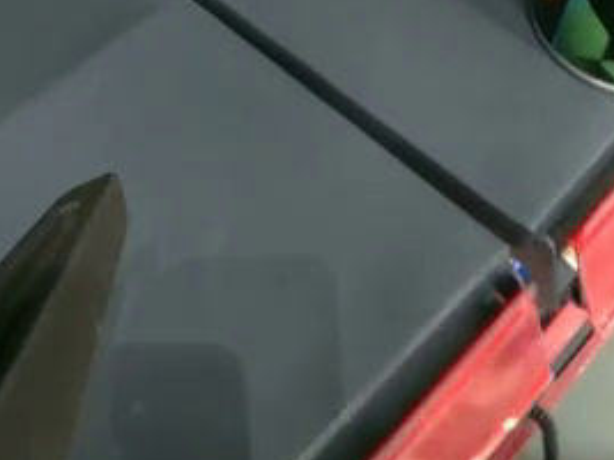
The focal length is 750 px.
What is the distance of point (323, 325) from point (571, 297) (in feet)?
0.243

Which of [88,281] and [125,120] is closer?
[88,281]

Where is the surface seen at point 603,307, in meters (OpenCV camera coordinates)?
(0.089, 0.023, 0.220)

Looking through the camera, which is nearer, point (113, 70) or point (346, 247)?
point (346, 247)

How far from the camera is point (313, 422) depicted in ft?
0.585

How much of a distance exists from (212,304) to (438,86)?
94 mm

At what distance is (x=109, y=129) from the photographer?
0.225m

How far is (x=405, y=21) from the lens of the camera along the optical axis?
0.785 feet

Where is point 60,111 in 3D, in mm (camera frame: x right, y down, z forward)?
(-72, -35, 229)

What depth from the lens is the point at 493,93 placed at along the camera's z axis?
22.3 cm

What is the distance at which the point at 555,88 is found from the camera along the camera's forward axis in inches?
8.75

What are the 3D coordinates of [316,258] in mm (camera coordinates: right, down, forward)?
(3, 8, 200)

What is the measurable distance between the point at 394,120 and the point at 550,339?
7.7 centimetres

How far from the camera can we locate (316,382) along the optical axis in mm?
183

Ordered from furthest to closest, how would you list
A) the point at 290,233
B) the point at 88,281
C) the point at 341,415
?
the point at 290,233
the point at 341,415
the point at 88,281

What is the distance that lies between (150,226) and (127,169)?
0.020 meters

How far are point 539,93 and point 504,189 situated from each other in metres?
0.036

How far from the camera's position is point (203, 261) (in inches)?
7.96

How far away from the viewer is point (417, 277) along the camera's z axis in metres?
0.195

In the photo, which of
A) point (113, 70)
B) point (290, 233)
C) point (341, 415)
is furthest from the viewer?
point (113, 70)

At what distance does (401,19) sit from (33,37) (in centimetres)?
11.5

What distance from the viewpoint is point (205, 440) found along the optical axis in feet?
0.586
